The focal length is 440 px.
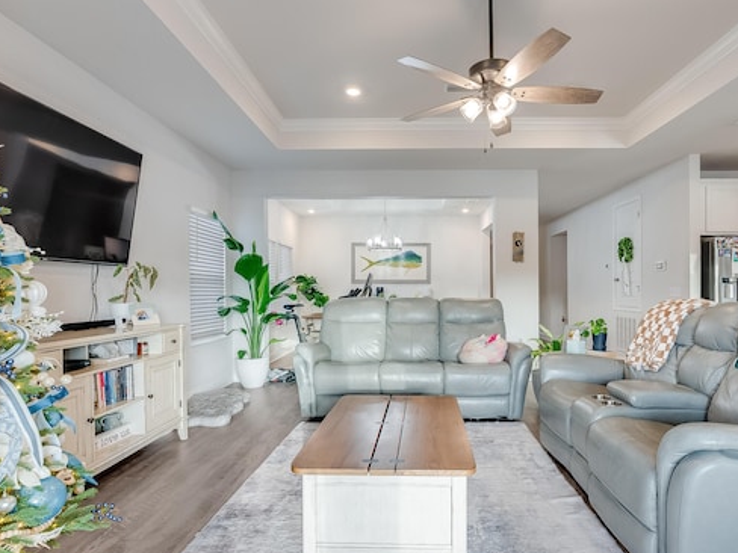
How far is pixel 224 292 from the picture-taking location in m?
5.51

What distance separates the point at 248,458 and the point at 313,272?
588 centimetres

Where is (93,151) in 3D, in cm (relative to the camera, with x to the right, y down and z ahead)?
(-182, -82, 310)

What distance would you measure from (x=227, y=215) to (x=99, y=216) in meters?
2.45

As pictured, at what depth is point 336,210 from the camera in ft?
27.1

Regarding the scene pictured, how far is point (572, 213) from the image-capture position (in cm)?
818

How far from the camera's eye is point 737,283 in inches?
172

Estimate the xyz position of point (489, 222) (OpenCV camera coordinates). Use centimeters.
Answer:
(203, -89, 718)

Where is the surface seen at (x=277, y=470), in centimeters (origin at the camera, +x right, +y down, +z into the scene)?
(-56, 121, 271)

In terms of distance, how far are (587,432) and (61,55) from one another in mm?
3880

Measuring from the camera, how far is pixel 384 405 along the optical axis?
2602mm

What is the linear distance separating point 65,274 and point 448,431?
2658mm

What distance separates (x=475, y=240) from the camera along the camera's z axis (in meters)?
8.48

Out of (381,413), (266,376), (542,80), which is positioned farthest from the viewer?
(266,376)

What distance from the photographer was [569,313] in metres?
8.30

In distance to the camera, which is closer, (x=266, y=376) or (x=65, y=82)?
(x=65, y=82)

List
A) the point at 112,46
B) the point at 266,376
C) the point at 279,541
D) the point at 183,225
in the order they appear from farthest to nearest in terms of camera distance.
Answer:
1. the point at 266,376
2. the point at 183,225
3. the point at 112,46
4. the point at 279,541

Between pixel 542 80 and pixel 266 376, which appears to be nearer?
pixel 542 80

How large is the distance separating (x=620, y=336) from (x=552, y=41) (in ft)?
17.4

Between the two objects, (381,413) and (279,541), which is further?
(381,413)

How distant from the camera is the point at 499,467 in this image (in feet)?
8.48

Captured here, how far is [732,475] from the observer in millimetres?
1311

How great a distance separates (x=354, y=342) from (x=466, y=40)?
8.65 ft
